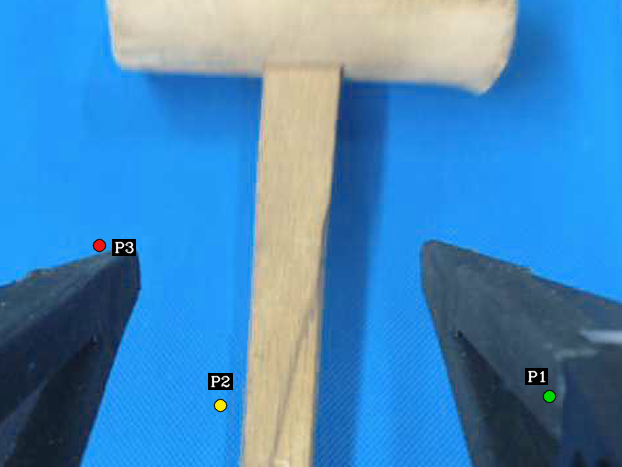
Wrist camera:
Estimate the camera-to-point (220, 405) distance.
0.238 m.
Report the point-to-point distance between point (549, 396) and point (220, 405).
0.157 m.
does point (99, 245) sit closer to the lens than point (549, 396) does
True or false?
False.
